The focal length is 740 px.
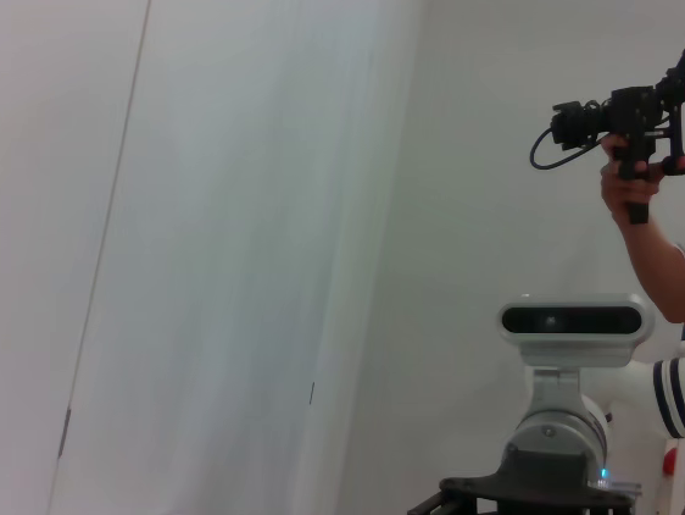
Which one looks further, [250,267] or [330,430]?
[330,430]

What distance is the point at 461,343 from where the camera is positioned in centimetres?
163.4

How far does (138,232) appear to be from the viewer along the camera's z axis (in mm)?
717

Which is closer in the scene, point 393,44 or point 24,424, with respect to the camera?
point 24,424

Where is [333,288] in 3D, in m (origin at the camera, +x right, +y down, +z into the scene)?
(-0.017, 0.058, 1.381)

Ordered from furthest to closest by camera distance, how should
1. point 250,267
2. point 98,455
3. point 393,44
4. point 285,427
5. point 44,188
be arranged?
point 393,44 > point 285,427 > point 250,267 > point 98,455 > point 44,188

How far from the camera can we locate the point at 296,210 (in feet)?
3.67

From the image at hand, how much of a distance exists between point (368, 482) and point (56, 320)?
1.14m

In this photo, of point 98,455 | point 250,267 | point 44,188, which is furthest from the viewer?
point 250,267

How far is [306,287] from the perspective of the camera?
1.22 meters

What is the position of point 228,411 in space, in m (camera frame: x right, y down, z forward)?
(-0.154, 0.209, 1.002)

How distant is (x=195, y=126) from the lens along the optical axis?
79.1cm

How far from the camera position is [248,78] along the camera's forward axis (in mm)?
893

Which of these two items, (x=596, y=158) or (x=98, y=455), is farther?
(x=596, y=158)

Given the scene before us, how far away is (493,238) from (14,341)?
122.2cm

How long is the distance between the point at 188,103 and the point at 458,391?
1048mm

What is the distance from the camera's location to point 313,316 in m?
1.29

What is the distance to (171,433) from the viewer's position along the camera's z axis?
857 millimetres

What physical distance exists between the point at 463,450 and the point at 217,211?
3.133 feet

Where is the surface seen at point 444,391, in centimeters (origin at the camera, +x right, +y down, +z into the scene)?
(22.1, 29.1, 162.8)

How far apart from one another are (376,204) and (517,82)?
0.43 meters

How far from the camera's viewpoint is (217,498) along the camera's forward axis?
1.01 meters

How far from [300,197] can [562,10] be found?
0.89m
